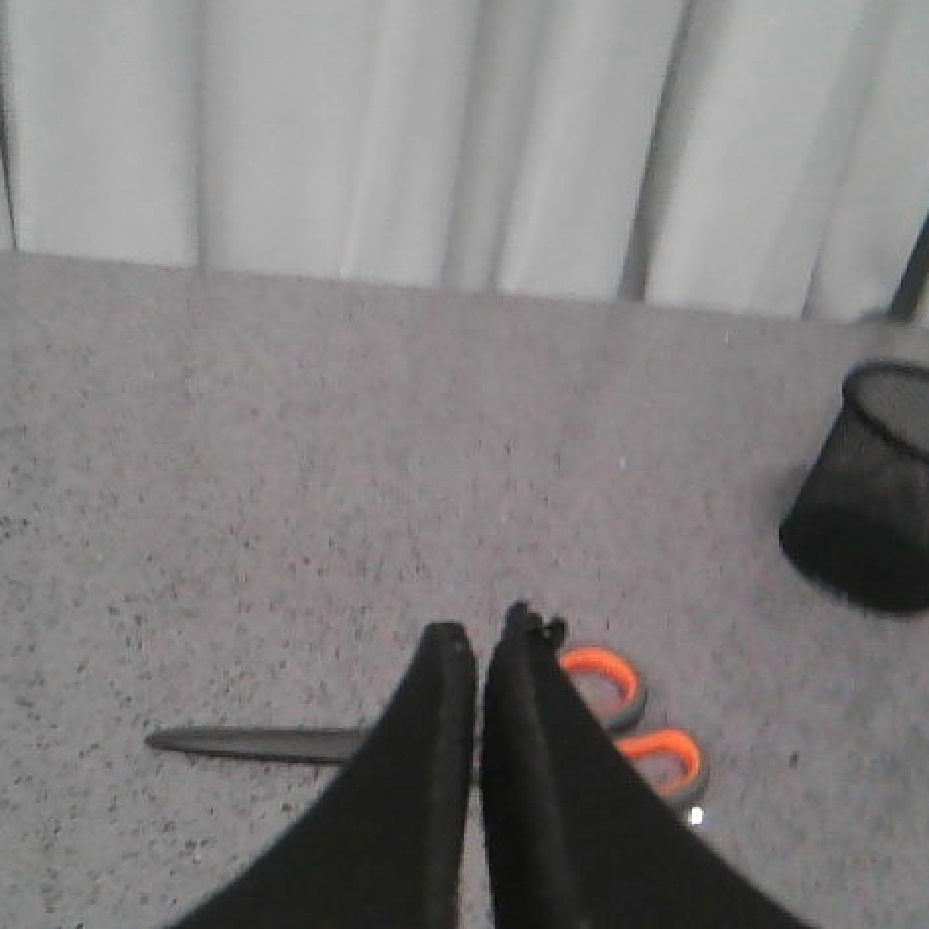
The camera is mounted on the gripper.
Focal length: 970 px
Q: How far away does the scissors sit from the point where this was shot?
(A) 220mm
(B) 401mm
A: B
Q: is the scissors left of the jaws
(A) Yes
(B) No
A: B
